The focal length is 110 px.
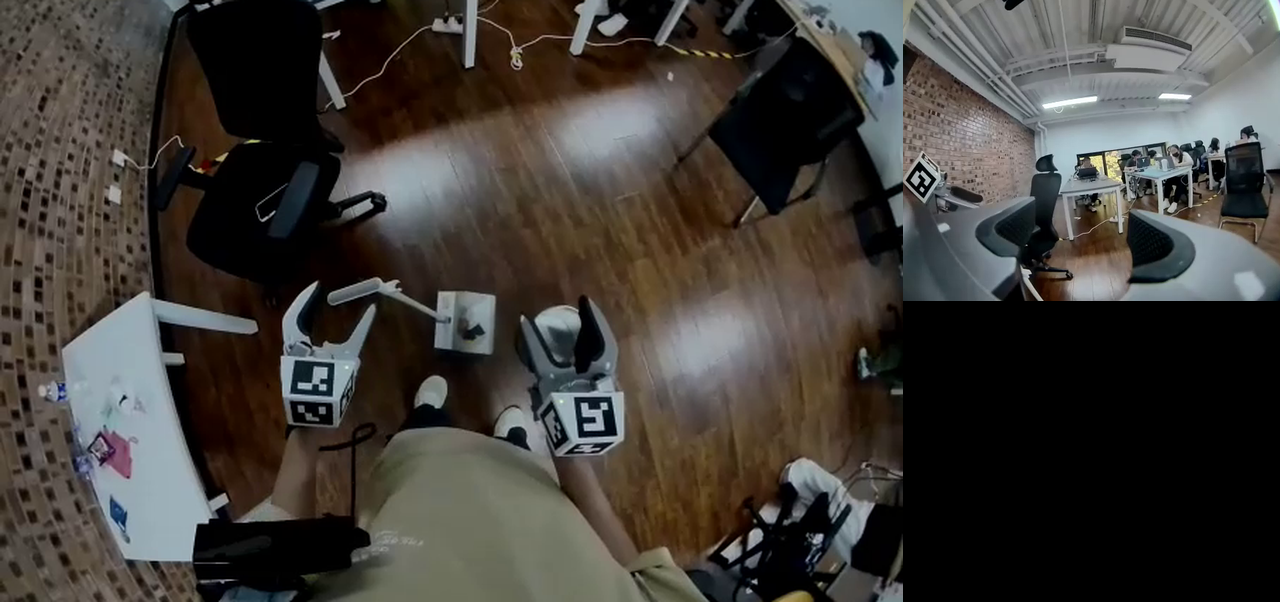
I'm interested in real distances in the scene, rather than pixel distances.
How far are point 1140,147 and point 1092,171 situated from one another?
7.901 feet

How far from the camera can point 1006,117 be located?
1.888 metres

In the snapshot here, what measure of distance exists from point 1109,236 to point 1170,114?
4.519 m

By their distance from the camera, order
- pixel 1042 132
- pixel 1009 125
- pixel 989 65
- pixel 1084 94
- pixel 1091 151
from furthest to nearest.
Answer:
1. pixel 1091 151
2. pixel 1042 132
3. pixel 1084 94
4. pixel 1009 125
5. pixel 989 65

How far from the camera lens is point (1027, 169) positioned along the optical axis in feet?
8.653

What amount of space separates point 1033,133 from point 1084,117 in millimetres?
1750

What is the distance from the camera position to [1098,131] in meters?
3.561

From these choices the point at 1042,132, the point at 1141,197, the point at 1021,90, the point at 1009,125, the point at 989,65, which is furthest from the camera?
the point at 1042,132

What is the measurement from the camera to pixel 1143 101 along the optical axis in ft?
10.386

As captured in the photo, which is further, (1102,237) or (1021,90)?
(1021,90)

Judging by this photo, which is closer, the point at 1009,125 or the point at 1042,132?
the point at 1009,125

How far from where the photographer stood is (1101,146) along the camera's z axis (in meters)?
3.558

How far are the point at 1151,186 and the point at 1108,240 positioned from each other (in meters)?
1.921

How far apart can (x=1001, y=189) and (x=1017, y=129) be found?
149.8 cm

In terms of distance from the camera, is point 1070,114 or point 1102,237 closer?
point 1102,237

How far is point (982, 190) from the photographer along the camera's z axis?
1.120m

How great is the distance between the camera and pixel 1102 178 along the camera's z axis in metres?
1.906

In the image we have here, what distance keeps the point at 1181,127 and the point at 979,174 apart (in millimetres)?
5944

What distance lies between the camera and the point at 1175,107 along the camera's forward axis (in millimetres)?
3152

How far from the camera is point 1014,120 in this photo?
2210mm

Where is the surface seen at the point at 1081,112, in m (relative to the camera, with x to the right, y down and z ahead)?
(-0.255, -1.025, 2.867)

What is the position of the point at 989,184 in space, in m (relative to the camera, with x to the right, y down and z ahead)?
(-1.576, 0.560, 1.276)

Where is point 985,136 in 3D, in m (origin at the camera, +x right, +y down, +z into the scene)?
(-1.678, -0.214, 1.303)
